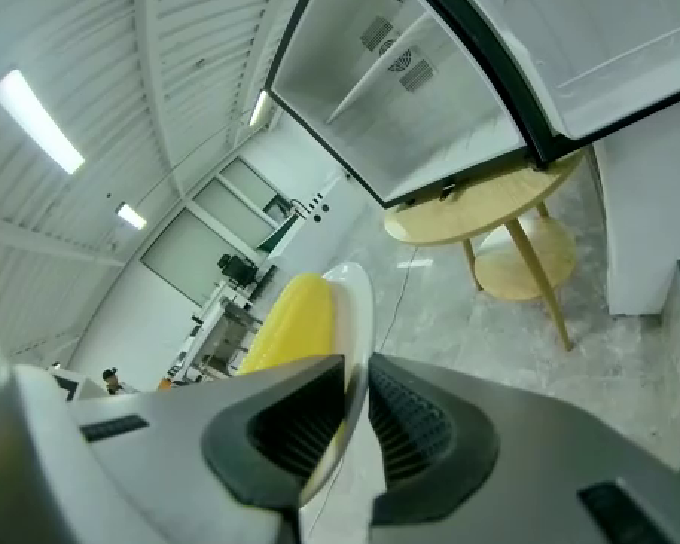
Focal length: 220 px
<question>Between the surface at <180, 138> and the surface at <552, 195>, which is nearer the lens?</question>
<answer>the surface at <552, 195></answer>
<question>In this picture, how far from the camera is the surface at <240, 125>?</question>
<answer>about 4.02 m</answer>
<question>Can you measure the surface at <238, 263> to the surface at <439, 312>?</question>
<answer>about 4.79 m</answer>
<question>How far back from the lens is the surface at <393, 277>?</question>
<answer>about 1.66 m</answer>
